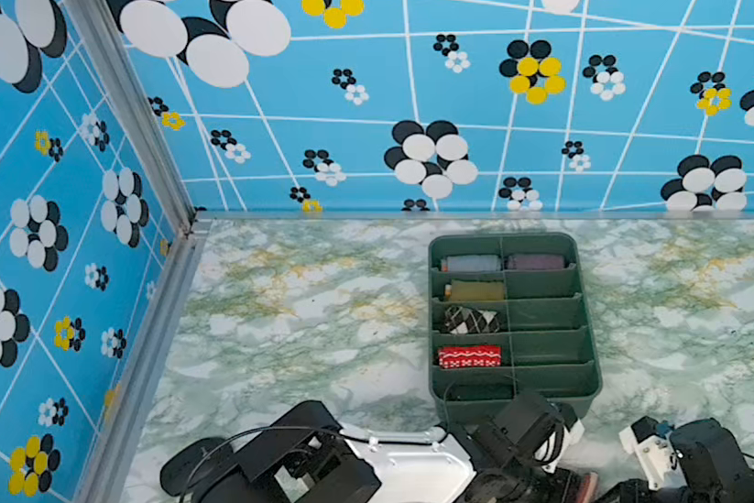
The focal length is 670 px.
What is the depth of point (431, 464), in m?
0.605
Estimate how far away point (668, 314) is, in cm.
109.0
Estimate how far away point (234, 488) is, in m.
0.503
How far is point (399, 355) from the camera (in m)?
1.039
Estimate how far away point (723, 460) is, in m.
0.690
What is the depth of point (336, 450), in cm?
53.1
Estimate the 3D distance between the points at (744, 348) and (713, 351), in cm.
5.1
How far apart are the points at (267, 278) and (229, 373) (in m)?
0.183
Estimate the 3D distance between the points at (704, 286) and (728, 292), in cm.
3.9
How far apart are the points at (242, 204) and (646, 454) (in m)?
0.844
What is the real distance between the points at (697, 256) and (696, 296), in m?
0.091
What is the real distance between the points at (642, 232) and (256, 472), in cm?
87.4
